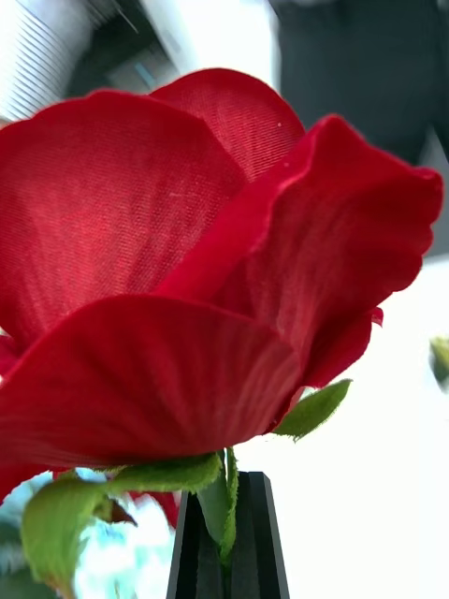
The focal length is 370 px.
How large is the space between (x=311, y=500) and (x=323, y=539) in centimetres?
3.2

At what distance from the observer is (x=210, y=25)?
1.524 m

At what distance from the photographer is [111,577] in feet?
0.863

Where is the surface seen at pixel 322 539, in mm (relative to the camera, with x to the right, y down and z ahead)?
(89, 209, 318)

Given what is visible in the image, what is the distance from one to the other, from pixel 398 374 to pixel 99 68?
1.631 meters

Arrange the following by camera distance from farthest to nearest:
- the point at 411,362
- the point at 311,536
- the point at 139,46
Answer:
the point at 139,46 → the point at 411,362 → the point at 311,536

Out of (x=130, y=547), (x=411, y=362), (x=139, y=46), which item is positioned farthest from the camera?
(x=139, y=46)

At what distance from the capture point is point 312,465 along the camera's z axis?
358mm

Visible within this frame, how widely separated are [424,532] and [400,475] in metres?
0.043

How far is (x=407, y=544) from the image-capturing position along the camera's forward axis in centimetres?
28.9

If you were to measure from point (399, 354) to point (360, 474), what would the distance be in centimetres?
12.8

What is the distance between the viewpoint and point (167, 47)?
157.3cm

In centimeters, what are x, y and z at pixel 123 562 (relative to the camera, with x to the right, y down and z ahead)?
(-7.1, 19.3, 26.7)

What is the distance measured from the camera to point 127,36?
1410mm

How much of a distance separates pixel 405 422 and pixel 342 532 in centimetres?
11.2

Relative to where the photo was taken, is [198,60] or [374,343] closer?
[374,343]

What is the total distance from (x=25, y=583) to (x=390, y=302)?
43.8 centimetres

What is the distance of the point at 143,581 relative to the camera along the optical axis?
10.26 inches

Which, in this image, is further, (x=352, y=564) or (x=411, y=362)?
(x=411, y=362)

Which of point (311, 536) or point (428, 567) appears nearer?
point (428, 567)

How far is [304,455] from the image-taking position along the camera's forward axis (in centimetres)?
36.7

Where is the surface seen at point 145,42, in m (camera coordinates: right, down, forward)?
(-0.293, -1.018, 1.433)

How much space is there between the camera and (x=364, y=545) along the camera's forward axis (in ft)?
0.990
